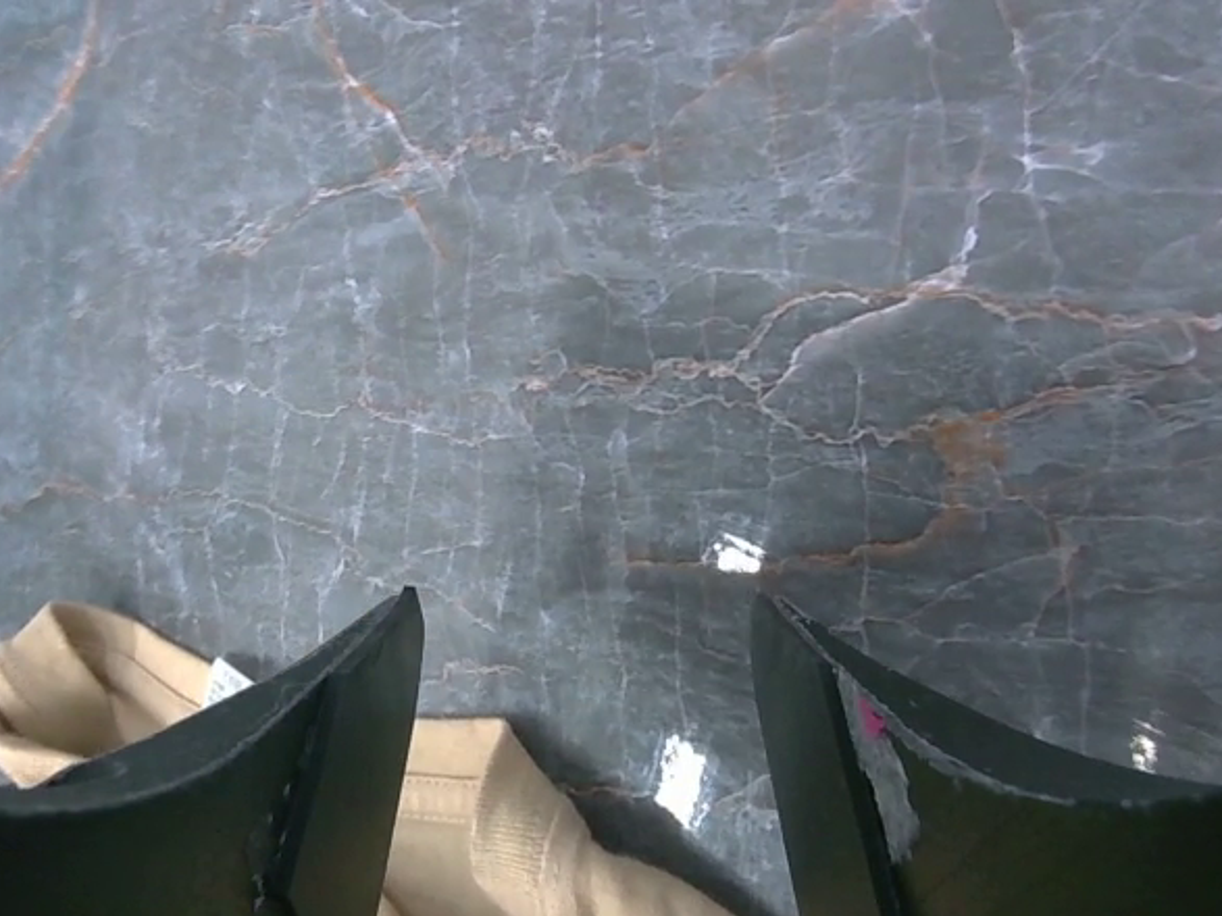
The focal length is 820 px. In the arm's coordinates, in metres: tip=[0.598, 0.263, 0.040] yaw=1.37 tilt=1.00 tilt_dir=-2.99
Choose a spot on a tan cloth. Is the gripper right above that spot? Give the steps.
Tan cloth: pixel (504, 904)
Where the gripper would land: (634, 606)
Offset right in the picture ~ -0.023 m
Offset up in the picture ~ -0.059 m
Picture right, in the arm's axes = (cos(yaw), sin(yaw)) = (cos(1.37), sin(1.37)) = (0.199, 0.980)
Picture up, in the arm's axes = (-sin(yaw), cos(yaw)) = (-0.980, 0.199)
Move = offset right * picture right + offset up * picture up = -0.023 * (0.199, 0.980) + (-0.059) * (-0.980, 0.199) = (0.053, -0.034) m
New position = tip + move = (0.598, 0.263) + (0.053, -0.034) = (0.651, 0.229) m
Length of the move = sqrt(0.053**2 + (-0.034)**2) = 0.063 m
Lined up (within 0.02 m)? 0.063 >= 0.02, so no
